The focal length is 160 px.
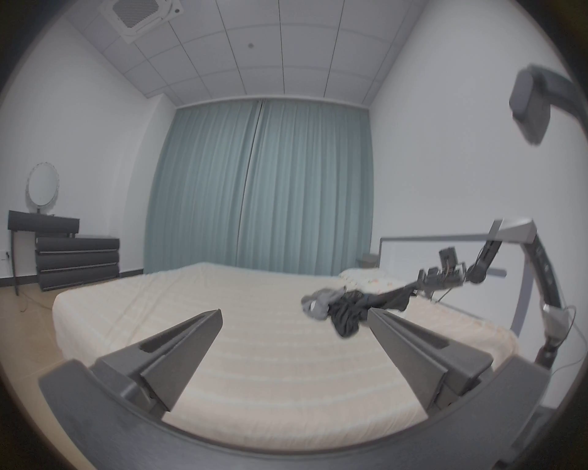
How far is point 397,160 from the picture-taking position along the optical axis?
139.5 cm

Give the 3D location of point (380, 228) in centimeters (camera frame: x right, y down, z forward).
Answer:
(102.8, -7.0, 174.8)

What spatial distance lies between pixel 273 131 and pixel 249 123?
42.0 centimetres

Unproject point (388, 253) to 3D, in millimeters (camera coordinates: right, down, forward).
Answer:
(965, 196, 1468)

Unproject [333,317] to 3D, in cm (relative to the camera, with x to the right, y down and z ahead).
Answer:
(18.3, 38.0, 66.6)

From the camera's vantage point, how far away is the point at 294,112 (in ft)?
6.597

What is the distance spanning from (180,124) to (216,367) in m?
3.307

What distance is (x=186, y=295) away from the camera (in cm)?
71.6

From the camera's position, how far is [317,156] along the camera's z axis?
1.989 meters

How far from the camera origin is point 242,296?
0.852 metres

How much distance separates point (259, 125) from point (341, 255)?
84.63 inches

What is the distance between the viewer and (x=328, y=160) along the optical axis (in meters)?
1.990

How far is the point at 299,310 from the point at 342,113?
267.0 cm

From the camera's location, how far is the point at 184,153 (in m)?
1.982

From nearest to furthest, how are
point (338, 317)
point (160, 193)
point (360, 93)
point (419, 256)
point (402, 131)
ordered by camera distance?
point (338, 317), point (419, 256), point (402, 131), point (360, 93), point (160, 193)

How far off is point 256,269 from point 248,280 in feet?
2.443

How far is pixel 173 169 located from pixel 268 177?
1546 millimetres

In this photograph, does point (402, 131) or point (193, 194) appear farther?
point (193, 194)

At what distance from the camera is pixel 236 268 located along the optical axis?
1589 mm

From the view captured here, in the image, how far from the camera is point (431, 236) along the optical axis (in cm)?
93.5

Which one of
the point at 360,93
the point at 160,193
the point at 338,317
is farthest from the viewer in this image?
the point at 160,193

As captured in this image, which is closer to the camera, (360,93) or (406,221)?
(406,221)
